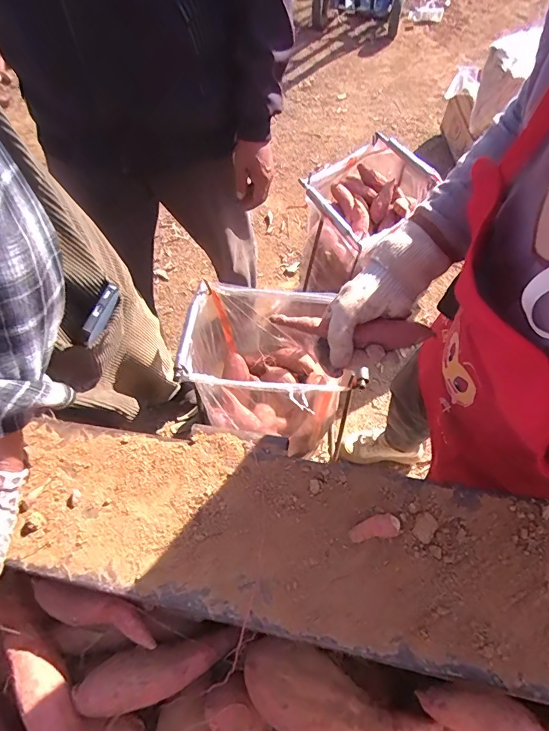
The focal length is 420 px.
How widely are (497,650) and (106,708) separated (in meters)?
0.32

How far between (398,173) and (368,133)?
134.8cm

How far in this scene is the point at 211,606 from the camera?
335 mm

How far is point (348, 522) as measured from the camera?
0.36m

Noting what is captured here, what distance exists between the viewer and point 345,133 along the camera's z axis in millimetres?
2099

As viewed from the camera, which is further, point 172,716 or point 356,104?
point 356,104

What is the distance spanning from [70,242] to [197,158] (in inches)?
22.90

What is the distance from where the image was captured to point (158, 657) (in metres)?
0.38

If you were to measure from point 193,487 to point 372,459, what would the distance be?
92.9 cm

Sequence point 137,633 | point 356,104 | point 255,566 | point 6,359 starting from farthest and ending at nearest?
1. point 356,104
2. point 137,633
3. point 255,566
4. point 6,359

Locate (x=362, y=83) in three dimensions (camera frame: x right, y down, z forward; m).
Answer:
(0.501, -1.609, 2.380)

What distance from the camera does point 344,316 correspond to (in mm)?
425

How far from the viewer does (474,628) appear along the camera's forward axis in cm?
30.3

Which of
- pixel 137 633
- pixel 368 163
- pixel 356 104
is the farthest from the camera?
pixel 356 104

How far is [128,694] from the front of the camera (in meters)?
0.36

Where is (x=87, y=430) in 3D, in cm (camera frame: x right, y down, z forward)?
(-19.4, 6.8, 43.4)

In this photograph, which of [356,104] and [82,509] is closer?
[82,509]

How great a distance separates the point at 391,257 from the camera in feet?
1.38

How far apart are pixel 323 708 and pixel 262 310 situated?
627 millimetres

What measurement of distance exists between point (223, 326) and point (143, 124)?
0.40 metres

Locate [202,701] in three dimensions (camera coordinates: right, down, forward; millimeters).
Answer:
(-64, 300, 373)

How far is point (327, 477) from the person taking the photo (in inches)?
14.82

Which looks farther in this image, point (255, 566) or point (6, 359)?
point (255, 566)
